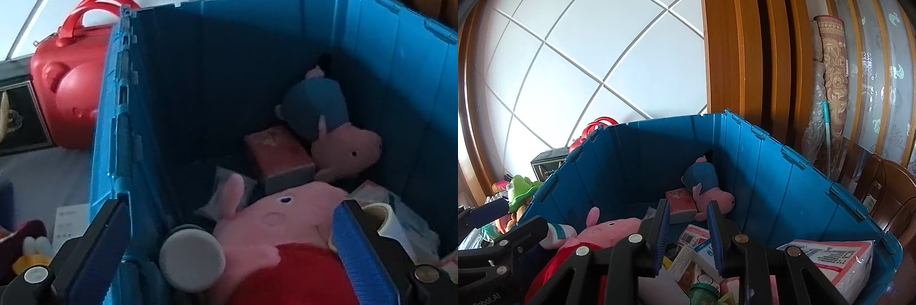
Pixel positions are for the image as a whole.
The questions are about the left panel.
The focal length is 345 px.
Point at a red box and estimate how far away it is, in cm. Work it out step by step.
Position in the image: (276, 158)
Edge pixels: (256, 167), (305, 148)
Span in the image = sqrt((305 - 256)^2 + (167 - 148)^2) = 53 px
True span ≈ 9.1 cm
Distance from the camera = focal length * true span / span in the image = 345 * 9.1 / 53 = 59.2 cm
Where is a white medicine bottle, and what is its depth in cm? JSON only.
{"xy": [192, 259], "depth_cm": 16.0}
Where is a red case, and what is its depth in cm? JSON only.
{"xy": [69, 88], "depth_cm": 56.4}
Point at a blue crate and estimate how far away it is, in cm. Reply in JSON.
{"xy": [433, 66], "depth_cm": 39.7}
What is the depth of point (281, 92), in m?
0.614
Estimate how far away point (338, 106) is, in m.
0.550
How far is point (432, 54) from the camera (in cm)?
39.6
